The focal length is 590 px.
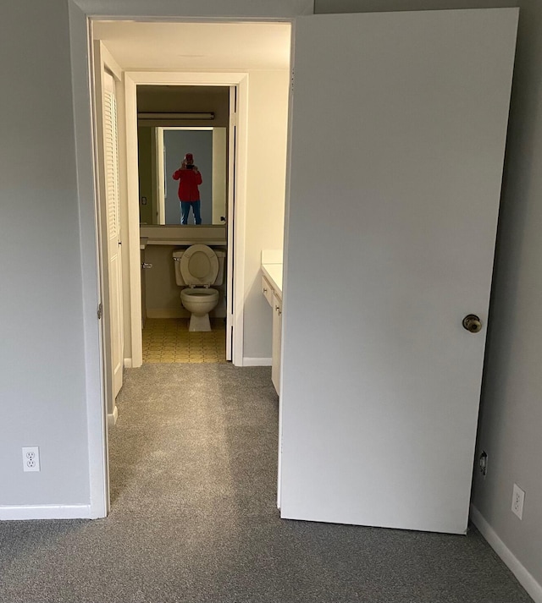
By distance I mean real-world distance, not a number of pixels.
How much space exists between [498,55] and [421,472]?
1.63 meters

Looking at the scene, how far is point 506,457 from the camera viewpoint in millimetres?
2289

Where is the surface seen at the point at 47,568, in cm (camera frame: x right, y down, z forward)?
(-83, 100, 219)

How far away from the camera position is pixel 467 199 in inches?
86.2

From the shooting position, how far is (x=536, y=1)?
2.10 metres

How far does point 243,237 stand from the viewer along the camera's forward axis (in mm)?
4395

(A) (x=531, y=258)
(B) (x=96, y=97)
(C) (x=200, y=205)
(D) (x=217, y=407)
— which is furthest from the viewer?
(C) (x=200, y=205)

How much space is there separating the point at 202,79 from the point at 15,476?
292cm

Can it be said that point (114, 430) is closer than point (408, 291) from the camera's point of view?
No

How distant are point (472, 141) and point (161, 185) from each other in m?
4.19

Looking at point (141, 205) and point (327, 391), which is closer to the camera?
point (327, 391)

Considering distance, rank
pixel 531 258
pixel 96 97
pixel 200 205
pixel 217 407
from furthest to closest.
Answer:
pixel 200 205
pixel 217 407
pixel 96 97
pixel 531 258

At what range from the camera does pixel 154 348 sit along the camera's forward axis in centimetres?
505

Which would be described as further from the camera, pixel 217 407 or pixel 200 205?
pixel 200 205

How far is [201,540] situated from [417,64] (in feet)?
6.62

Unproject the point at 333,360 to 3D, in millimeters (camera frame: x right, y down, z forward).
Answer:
(251, 240, 2369)

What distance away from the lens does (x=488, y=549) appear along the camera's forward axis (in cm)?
236

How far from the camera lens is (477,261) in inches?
88.0

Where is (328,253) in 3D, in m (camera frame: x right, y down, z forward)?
(0.22, -0.19, 2.29)

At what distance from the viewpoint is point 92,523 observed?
249 centimetres

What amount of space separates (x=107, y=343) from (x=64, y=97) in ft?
5.05

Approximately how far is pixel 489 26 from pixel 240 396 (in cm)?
267

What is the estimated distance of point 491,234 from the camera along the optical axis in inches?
87.0
